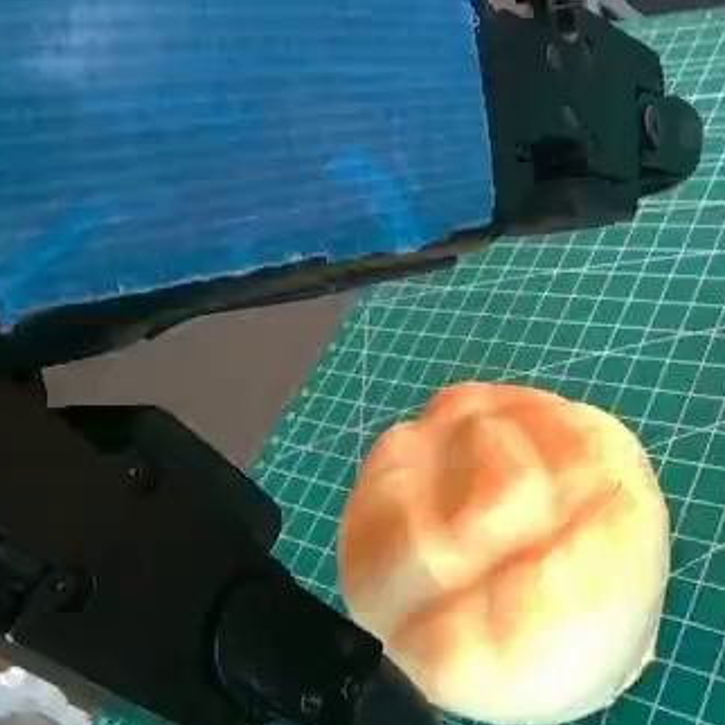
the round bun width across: 6.9cm
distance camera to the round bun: 17.3cm
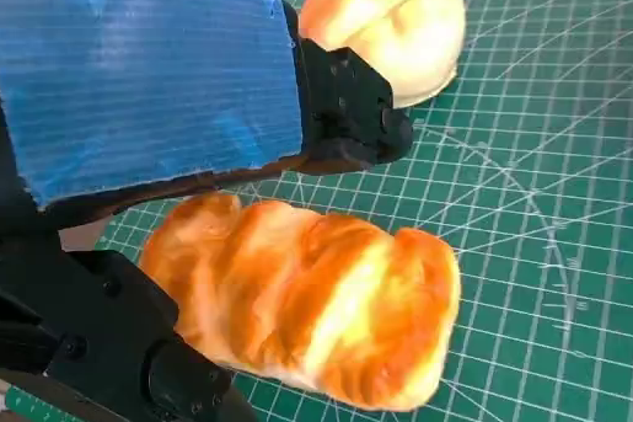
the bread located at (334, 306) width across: 5.5cm
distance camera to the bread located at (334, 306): 13.8cm
